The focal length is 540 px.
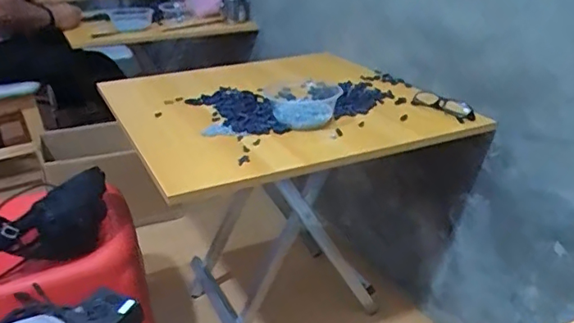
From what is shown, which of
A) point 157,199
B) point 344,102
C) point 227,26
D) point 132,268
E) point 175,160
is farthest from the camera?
point 227,26

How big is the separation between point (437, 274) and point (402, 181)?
0.222 meters

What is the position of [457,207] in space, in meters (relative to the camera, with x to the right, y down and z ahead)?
(0.352, 0.095, 1.119)

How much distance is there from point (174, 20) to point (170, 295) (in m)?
1.028

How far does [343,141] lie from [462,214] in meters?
0.359

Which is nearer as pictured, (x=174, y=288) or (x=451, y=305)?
(x=451, y=305)

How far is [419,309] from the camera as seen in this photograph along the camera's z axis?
1.265 meters

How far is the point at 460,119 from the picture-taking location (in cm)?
98.9

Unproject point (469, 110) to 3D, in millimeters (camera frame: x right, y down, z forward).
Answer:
(329, -93, 981)

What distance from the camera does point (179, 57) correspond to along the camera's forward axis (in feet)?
7.571

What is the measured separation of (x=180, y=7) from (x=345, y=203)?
1154 mm

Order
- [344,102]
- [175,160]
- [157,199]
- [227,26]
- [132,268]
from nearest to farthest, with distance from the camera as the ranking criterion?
[132,268] < [344,102] < [175,160] < [157,199] < [227,26]

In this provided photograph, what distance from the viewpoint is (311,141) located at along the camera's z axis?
907 mm

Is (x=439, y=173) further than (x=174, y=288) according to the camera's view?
No

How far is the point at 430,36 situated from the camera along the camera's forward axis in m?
1.229

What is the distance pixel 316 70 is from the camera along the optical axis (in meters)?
1.349

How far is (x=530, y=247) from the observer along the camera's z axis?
95.5 centimetres

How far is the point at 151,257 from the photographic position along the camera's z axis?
4.843ft

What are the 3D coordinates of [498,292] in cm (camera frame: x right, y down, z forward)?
(41.5, 25.7, 106.8)

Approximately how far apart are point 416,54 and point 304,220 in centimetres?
46.3

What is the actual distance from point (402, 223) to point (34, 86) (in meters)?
1.285

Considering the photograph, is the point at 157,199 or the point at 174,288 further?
the point at 157,199

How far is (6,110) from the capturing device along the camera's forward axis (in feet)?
5.837
